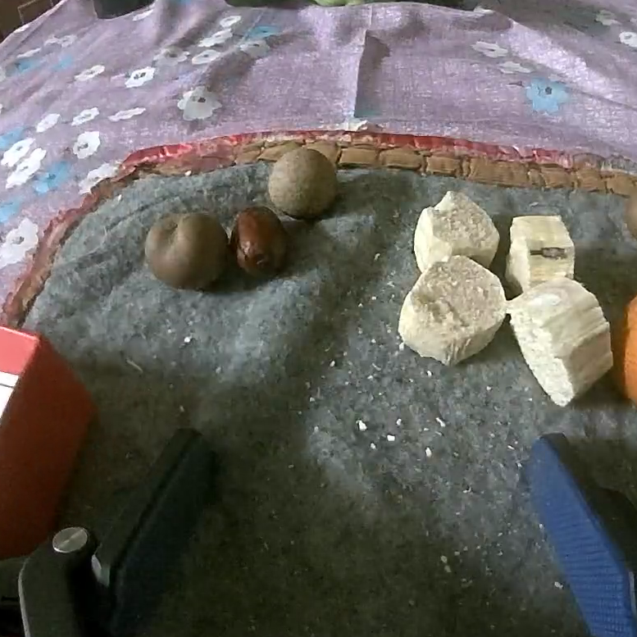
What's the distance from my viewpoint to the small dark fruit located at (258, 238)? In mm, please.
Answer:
140 mm
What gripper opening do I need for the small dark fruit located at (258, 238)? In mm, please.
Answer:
17 mm
